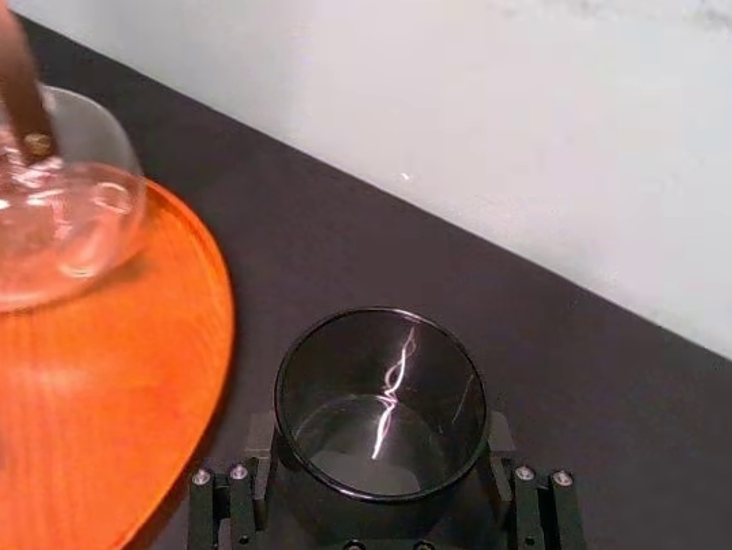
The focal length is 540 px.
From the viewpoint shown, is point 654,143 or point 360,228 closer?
point 654,143

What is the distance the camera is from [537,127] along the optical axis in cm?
31.9

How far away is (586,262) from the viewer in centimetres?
34.7

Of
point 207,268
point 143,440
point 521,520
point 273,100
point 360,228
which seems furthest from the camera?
point 273,100

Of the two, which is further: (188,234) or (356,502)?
(188,234)

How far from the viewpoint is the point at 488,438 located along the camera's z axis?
6.70 inches

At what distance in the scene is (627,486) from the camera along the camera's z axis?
0.824ft

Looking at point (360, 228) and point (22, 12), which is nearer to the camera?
point (360, 228)

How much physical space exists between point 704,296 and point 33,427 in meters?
0.361

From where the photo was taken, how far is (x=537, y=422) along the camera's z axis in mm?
272

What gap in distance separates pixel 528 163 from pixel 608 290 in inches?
3.86

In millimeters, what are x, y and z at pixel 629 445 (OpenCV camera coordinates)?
(131, 85, 268)

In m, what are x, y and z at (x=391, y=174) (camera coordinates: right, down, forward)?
(0.019, -0.076, 0.403)

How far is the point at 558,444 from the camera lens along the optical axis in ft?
0.867

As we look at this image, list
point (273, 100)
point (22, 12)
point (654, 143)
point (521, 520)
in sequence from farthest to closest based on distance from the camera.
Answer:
point (22, 12) → point (273, 100) → point (654, 143) → point (521, 520)

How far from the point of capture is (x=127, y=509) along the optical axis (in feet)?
0.719

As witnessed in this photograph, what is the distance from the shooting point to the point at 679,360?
1.016 feet

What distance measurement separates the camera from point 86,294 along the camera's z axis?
301mm

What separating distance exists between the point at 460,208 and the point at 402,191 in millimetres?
48

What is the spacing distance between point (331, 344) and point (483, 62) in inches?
8.29

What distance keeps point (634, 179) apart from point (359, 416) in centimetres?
20.9

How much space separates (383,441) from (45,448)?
0.499 feet

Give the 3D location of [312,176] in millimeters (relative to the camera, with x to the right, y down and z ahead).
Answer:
(-41, -75, 411)
